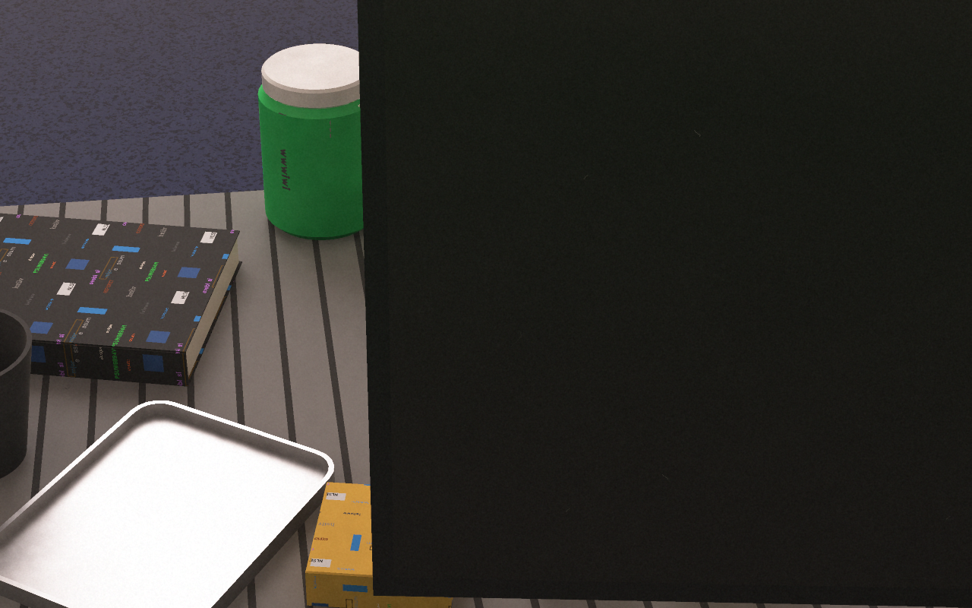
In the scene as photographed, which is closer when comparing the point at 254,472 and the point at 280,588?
the point at 280,588

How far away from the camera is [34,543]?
97.5 cm

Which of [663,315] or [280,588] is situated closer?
[663,315]

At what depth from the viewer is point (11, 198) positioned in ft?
8.47

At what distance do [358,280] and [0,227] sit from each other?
0.25 metres

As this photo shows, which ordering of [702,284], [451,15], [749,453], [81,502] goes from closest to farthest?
[451,15]
[702,284]
[749,453]
[81,502]

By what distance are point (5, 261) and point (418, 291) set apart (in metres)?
0.60

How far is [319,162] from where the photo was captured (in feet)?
3.99

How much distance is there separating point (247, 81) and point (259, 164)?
29.2 cm

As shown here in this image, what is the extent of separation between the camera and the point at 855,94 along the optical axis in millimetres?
608

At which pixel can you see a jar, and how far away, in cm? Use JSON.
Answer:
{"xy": [312, 140], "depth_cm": 120.8}

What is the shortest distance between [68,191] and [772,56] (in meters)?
2.13

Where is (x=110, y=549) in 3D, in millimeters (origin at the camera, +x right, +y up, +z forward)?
(-211, -137, 972)

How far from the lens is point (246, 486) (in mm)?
1020

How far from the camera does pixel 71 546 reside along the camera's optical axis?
3.195ft

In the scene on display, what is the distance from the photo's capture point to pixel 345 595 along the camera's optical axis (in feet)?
3.06

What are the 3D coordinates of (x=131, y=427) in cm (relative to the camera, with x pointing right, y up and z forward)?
(-21.8, -7.6, 106.5)

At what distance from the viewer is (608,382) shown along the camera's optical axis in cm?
67.8
